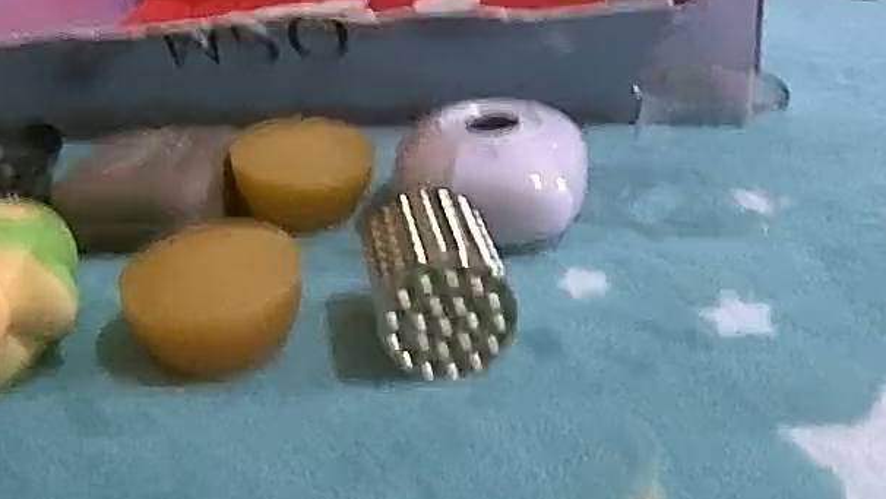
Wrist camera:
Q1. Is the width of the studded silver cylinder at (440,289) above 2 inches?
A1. No

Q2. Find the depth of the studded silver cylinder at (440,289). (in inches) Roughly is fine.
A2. 6 inches

